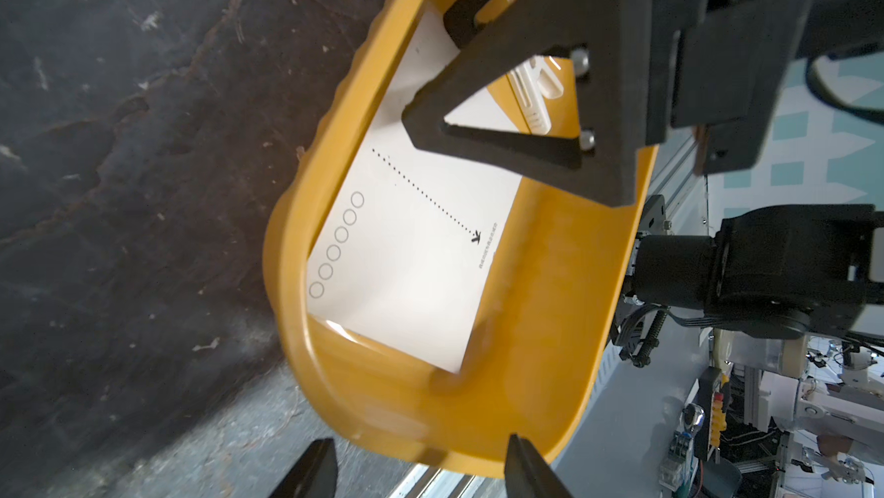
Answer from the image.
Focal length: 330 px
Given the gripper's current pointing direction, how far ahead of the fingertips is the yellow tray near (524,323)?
about 9.8 centimeters
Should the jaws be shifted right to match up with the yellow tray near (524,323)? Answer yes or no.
yes
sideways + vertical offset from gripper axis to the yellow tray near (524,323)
right by 6.2 centimeters, down by 2.5 centimeters
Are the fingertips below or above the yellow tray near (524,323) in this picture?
below
